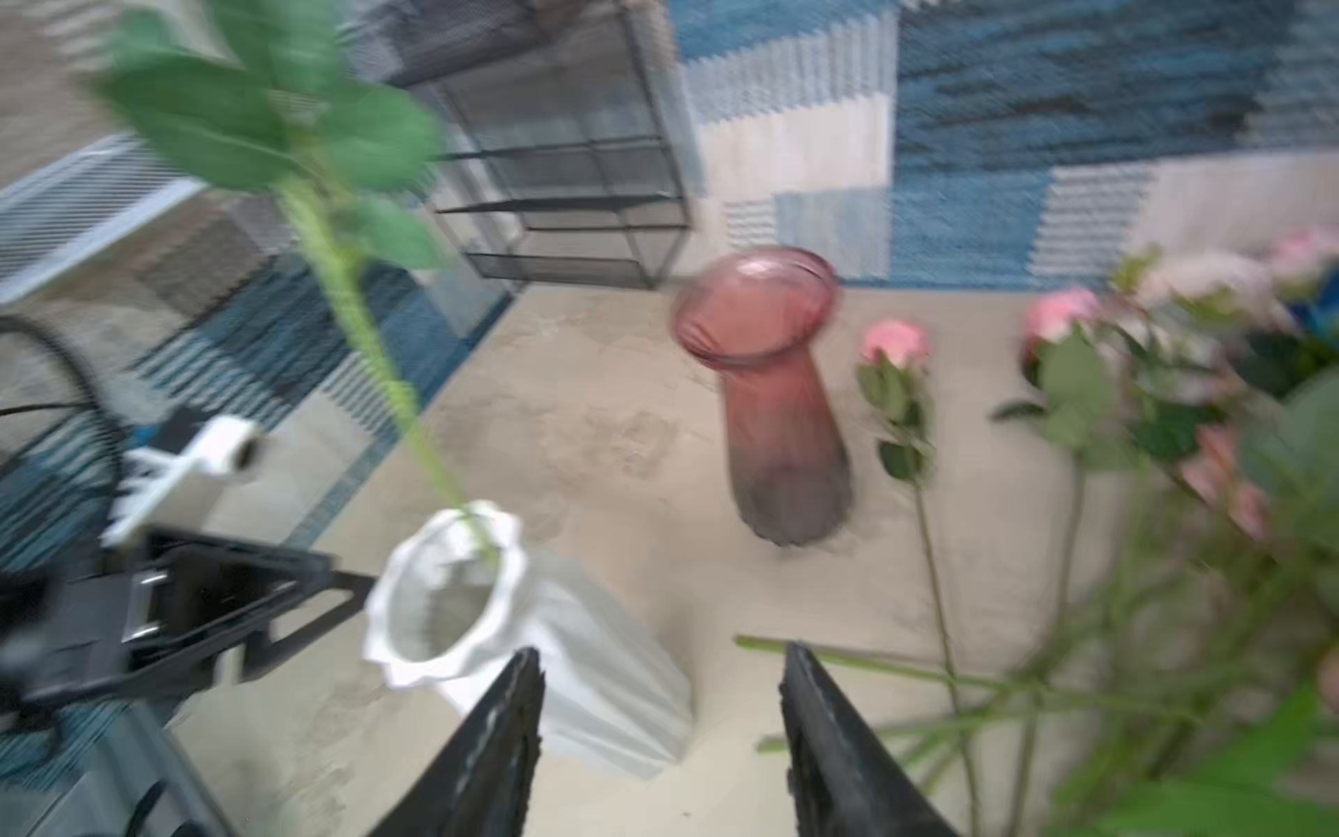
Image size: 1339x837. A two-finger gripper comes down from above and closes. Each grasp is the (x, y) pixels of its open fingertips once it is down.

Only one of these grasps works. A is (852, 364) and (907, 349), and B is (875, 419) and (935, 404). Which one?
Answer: B

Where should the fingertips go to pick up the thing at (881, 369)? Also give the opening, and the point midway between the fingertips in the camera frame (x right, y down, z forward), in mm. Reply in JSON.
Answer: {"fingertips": [[850, 379], [931, 380]], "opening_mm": 72, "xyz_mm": [222, -30, 460]}

